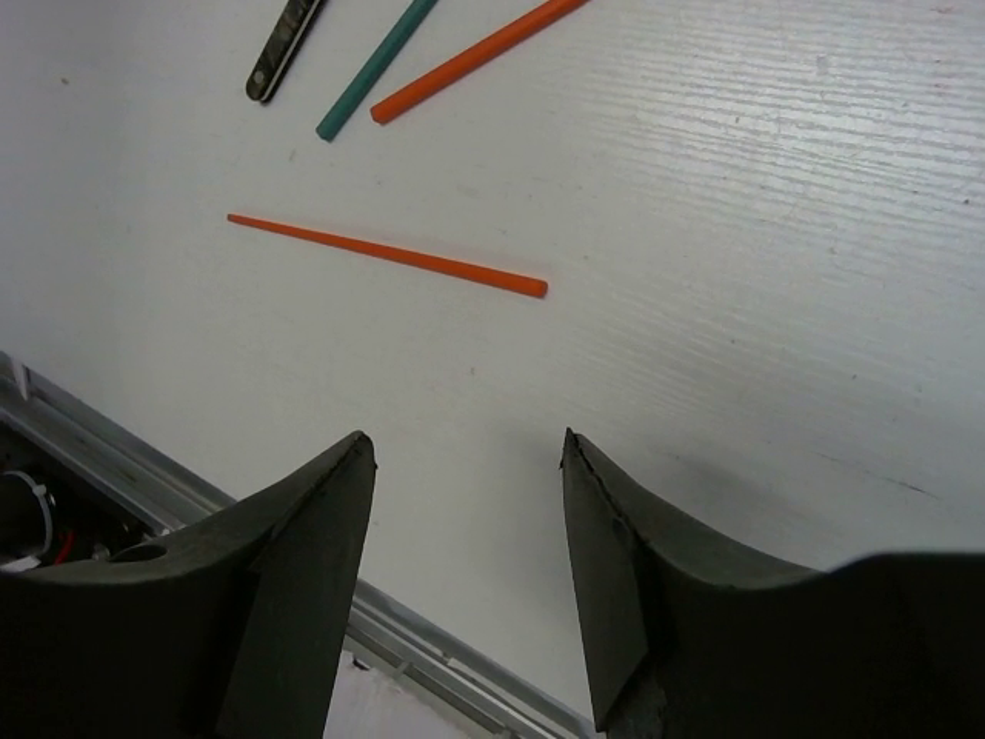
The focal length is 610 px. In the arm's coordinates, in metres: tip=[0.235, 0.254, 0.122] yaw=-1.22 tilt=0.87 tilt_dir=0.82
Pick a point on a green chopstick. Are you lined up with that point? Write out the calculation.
Green chopstick: at (380, 53)
Spot straight below the gripper: (605, 388)
Gap right in the image ≈ -0.103 m
Gap up in the image ≈ 0.142 m
Image right, in the arm's axes = (cos(yaw), sin(yaw)) = (cos(-1.22), sin(-1.22)) = (0.344, -0.939)
Image up, in the arm's axes = (-sin(yaw), cos(yaw)) = (0.939, 0.344)
Move = gap right · image right + gap up · image up = -0.103 · (0.344, -0.939) + 0.142 · (0.939, 0.344) = (0.098, 0.146) m
New position = tip + move = (0.235, 0.254) + (0.098, 0.146) = (0.333, 0.400) m
Length of the move = √(0.098² + 0.146²) = 0.176 m
Lined up (within 0.02 m)? 0.176 ≥ 0.02, so no
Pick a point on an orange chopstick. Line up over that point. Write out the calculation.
Orange chopstick: at (464, 270)
Spot straight below the gripper: (605, 388)
Gap right in the image ≈ -0.064 m
Gap up in the image ≈ 0.048 m
Image right, in the arm's axes = (cos(yaw), sin(yaw)) = (cos(-1.22), sin(-1.22)) = (0.344, -0.939)
Image up, in the arm's axes = (-sin(yaw), cos(yaw)) = (0.939, 0.344)
Move = gap right · image right + gap up · image up = -0.064 · (0.344, -0.939) + 0.048 · (0.939, 0.344) = (0.023, 0.077) m
New position = tip + move = (0.235, 0.254) + (0.023, 0.077) = (0.258, 0.331) m
Length of the move = √(0.023² + 0.077²) = 0.080 m
Lined up before the move (within 0.02 m)? 0.080 ≥ 0.02, so no
